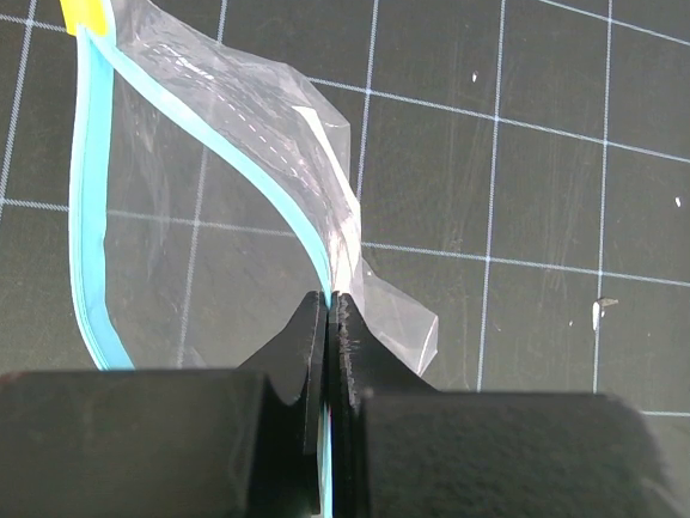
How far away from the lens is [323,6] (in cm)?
32.2

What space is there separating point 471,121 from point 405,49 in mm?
72

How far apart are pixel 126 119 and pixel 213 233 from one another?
0.286ft

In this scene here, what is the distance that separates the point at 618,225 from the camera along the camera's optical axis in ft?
1.264

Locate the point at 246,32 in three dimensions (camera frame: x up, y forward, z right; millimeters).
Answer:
(150, 306, -65)

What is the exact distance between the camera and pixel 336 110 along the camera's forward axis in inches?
12.58

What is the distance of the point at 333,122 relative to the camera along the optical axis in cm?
31.8

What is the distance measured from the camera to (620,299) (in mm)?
382

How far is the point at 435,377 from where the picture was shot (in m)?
0.332

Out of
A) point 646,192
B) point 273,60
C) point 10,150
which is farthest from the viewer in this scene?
point 646,192

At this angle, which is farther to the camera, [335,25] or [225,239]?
[335,25]

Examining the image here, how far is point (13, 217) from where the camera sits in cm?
26.2

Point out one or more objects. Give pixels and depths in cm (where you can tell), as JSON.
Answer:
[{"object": "black gridded mat", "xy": [550, 202], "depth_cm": 36.7}, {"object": "whitish label", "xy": [329, 156]}]

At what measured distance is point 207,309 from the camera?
0.953 ft

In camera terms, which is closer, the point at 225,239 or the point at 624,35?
the point at 225,239

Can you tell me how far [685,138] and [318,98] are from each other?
333 mm

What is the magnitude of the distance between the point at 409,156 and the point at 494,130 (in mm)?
75

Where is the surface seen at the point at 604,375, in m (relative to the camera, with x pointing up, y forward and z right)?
(-0.092, 0.373, 0.205)
